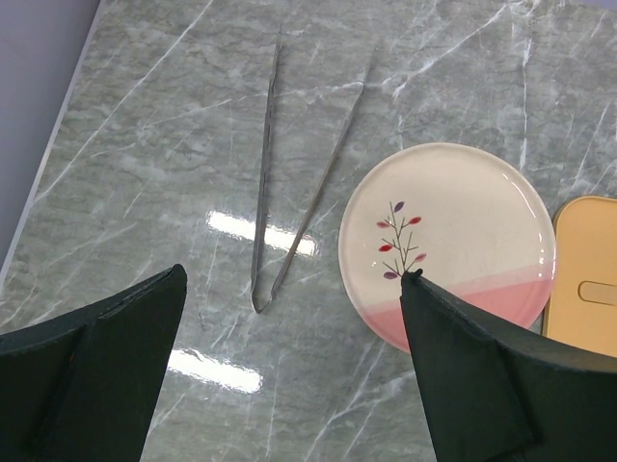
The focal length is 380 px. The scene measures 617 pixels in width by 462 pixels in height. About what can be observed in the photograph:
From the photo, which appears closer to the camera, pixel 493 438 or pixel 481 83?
pixel 493 438

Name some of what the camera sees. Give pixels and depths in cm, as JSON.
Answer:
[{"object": "plate", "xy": [452, 220], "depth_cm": 36.7}]

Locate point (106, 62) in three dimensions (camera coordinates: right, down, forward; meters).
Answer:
(-0.207, -0.177, 0.385)

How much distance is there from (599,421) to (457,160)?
35.1cm

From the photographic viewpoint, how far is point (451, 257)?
1.192 feet

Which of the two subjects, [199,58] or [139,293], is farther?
[199,58]

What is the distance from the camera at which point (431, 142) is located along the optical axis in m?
0.382

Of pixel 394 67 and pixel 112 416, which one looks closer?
pixel 112 416

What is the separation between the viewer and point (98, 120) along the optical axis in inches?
14.90

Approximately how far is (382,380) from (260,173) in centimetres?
23.2

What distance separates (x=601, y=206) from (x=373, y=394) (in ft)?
0.957

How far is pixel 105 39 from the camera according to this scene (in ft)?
1.272

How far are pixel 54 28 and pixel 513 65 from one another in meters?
0.469

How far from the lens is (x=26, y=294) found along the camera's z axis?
0.360 meters

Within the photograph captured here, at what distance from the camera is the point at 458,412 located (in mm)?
93

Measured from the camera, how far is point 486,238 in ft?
1.199

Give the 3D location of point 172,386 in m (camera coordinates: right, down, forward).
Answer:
(-0.127, 0.145, 0.354)

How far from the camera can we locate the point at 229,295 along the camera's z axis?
36.3cm
